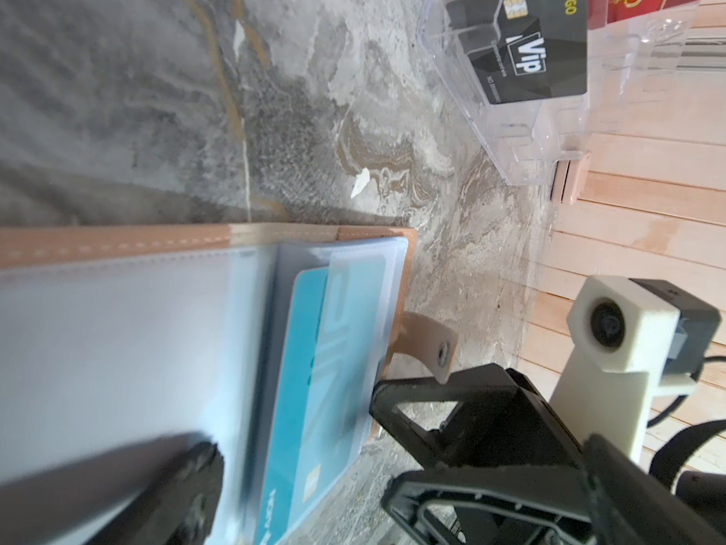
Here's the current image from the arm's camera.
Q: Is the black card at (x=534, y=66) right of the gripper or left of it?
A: right
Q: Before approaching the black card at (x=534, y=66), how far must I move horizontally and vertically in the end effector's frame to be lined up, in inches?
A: right by 2.6 in, up by 3.2 in
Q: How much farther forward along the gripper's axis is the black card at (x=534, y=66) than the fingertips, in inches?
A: around 5.5 in
